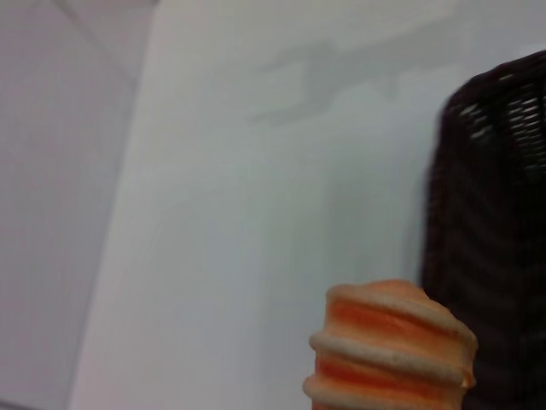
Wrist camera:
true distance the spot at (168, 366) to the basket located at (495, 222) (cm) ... 29
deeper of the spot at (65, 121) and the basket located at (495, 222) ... spot at (65, 121)
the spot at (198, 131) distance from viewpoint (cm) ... 59
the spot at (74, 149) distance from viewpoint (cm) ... 55
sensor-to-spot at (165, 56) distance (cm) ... 69
